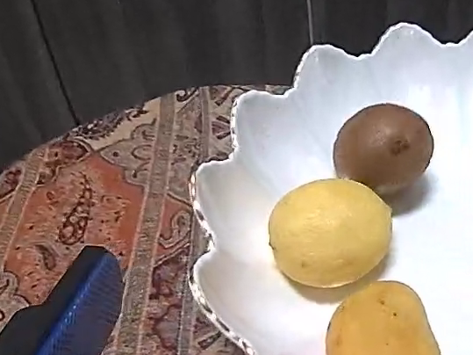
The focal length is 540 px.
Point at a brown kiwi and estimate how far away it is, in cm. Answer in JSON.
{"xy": [383, 148], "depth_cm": 28.8}
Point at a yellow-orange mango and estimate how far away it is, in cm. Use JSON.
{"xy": [383, 350], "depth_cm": 20.2}
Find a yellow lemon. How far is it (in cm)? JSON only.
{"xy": [330, 233], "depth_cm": 24.8}
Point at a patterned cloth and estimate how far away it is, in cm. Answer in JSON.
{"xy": [141, 213], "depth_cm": 33.4}
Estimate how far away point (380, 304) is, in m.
0.229
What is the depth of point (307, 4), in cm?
74.9
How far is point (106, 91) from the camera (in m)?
0.817
